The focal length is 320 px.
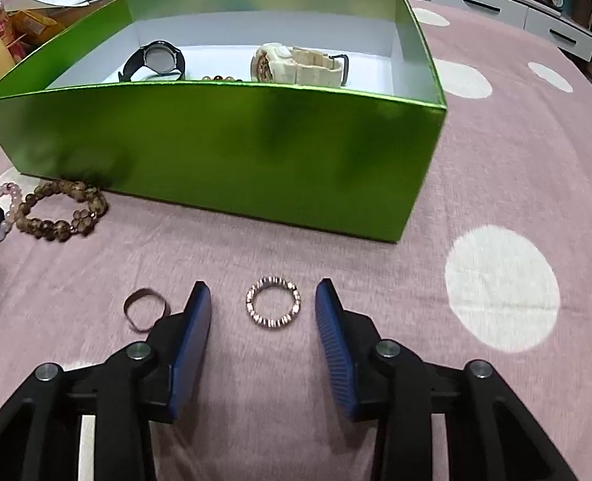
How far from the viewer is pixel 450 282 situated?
0.446ft

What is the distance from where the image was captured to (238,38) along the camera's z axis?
263mm

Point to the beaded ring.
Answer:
(273, 303)

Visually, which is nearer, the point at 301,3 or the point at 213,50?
the point at 301,3

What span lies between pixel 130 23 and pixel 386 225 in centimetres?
32.8

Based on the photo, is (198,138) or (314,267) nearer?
(198,138)

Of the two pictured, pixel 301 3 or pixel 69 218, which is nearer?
pixel 69 218

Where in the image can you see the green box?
[217, 161]

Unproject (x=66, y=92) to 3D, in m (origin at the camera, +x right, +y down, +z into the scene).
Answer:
(-0.101, -0.064, 0.105)

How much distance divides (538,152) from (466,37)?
23.1 cm

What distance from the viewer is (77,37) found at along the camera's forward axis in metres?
0.193

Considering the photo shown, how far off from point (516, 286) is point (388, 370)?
104 millimetres

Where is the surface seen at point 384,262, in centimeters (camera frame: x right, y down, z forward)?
(4.0, 1.1, 14.3)

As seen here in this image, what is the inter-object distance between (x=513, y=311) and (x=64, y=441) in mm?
174

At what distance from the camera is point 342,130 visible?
10.1 cm

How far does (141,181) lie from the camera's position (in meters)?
0.150

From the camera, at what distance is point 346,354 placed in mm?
83

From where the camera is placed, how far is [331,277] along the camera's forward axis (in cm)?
13.9

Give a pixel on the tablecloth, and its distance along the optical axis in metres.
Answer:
(504, 161), 0.180 metres

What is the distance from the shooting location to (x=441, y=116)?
87 millimetres
